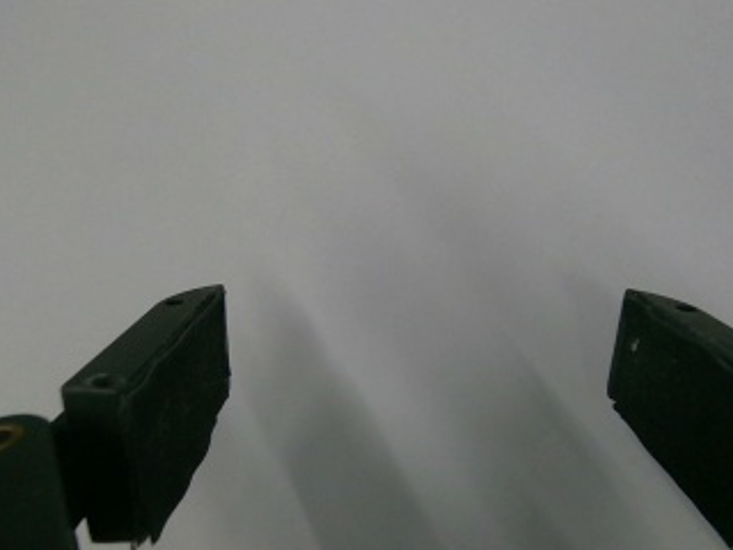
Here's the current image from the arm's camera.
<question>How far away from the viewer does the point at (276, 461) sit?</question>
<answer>The depth is 0.122 metres.</answer>
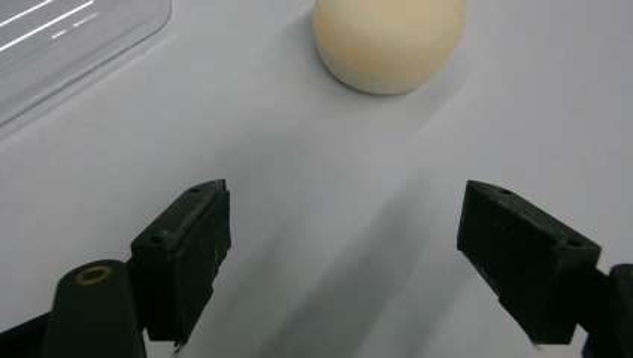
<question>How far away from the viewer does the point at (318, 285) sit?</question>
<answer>The depth is 0.126 metres.</answer>
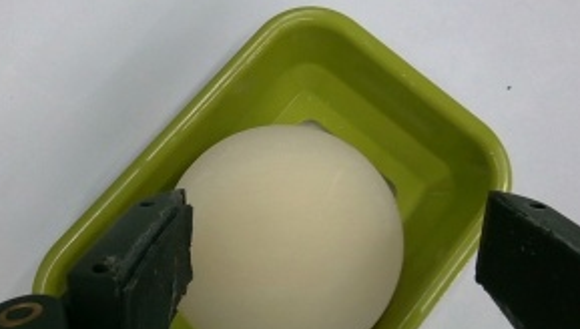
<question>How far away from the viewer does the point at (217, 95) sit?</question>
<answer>The depth is 0.133 metres.</answer>
